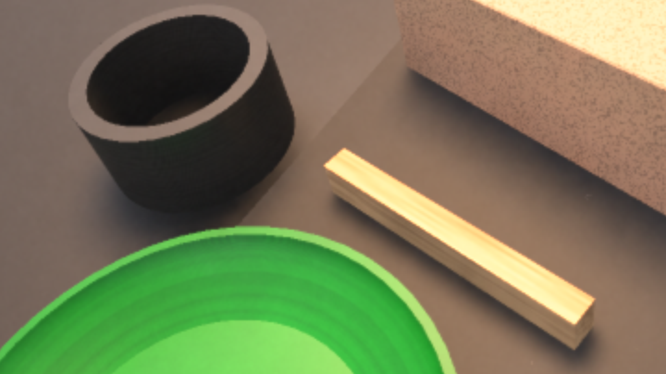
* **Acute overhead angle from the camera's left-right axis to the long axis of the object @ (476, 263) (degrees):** 46°
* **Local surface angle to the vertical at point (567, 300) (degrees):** 90°
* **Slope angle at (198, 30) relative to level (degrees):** 90°
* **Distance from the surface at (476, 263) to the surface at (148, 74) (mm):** 203 mm
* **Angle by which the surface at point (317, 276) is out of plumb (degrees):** 54°
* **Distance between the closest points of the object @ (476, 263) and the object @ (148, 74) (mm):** 35 mm
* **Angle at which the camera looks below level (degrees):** 47°
